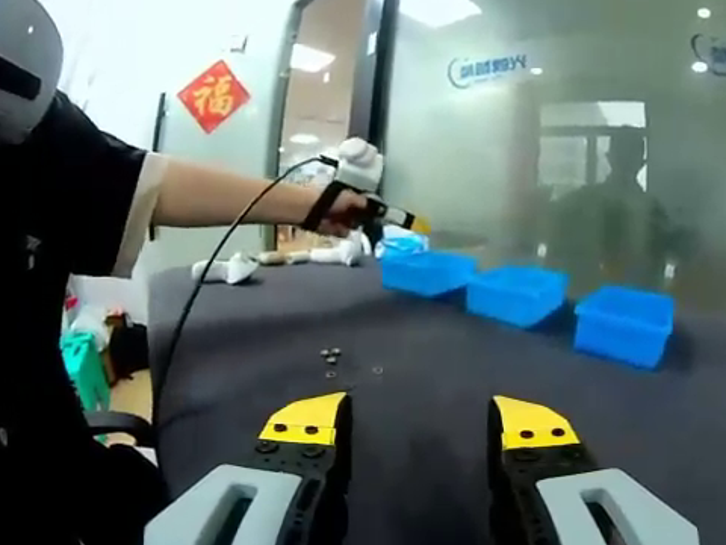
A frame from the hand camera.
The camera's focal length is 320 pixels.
- Camera distance of the gold character near column 214, row 96 in millimeters? A rough figure will do. Format: JSON
- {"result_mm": 1483}
- Say whether point column 377, row 347 is located less than 500 millimeters from the camera that shot this. Format: JSON
- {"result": true}
- Which one is closer up, the dark table near column 528, row 389 or point column 502, row 26? Format: JSON
- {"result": "dark table near column 528, row 389"}
- Camera distance of point column 313, row 111 in millimeters? A rough figure will do. Format: JSON
- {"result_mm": 1522}
- Distance from the gold character near column 214, row 96 to the dark table near column 528, row 389 in millimeters? A rough figure will do. Format: JSON
- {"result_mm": 1936}
- Depth reading at point column 496, row 249 in millimeters? A rough figure will do. Format: JSON
- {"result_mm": 714}
- Measured from the camera, is point column 516, row 283 farther than point column 688, row 350? Format: JSON
- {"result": true}
